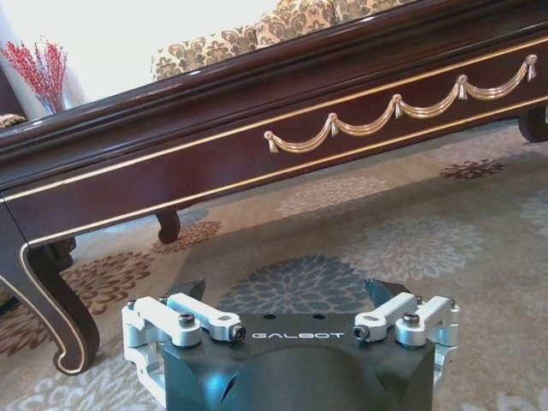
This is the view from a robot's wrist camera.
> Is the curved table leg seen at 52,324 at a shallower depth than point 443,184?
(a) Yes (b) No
(a)
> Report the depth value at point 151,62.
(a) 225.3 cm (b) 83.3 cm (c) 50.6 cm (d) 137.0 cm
(a)
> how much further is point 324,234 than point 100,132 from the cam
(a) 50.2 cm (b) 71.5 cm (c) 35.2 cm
(a)
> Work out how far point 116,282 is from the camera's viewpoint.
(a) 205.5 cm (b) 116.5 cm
(b)
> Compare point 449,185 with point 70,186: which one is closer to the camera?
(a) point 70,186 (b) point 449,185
(a)
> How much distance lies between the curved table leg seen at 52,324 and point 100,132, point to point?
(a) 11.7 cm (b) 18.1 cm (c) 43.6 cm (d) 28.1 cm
(c)
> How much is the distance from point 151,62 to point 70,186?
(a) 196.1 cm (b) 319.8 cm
(a)
